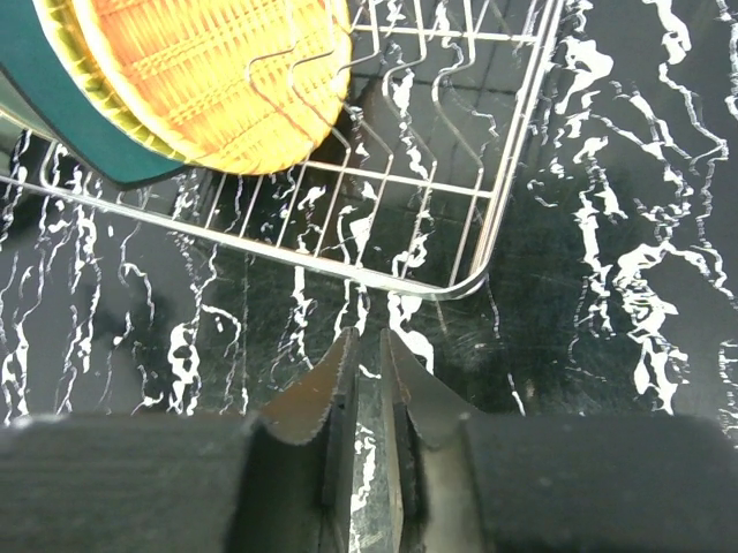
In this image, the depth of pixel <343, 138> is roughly 34 cm.
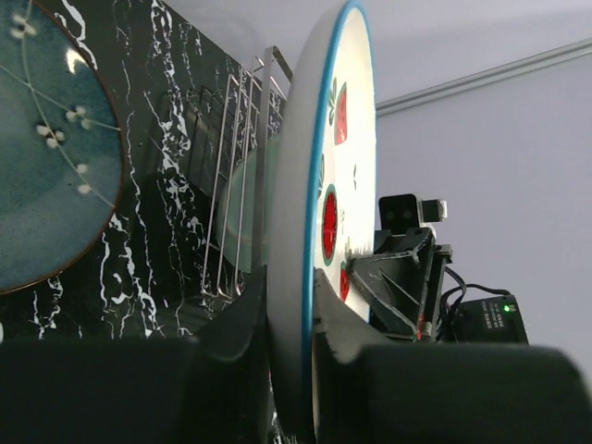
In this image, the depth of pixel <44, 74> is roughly 26 cm.
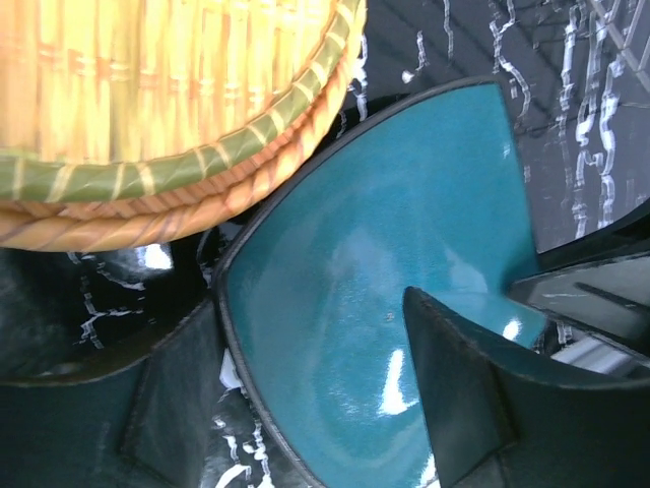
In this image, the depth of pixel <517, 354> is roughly 9 cm.
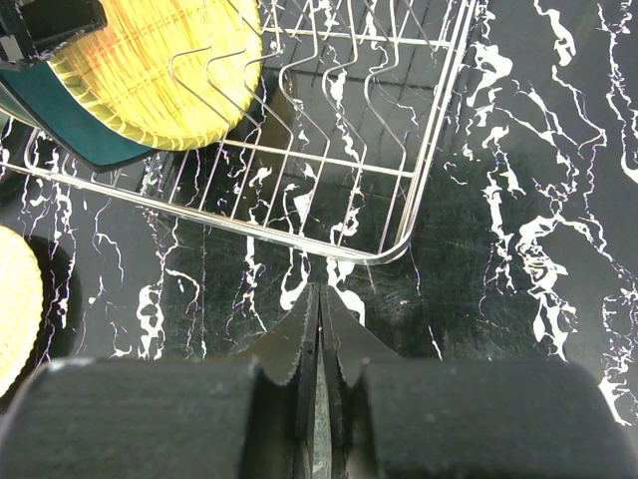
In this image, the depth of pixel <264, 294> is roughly 31 cm.
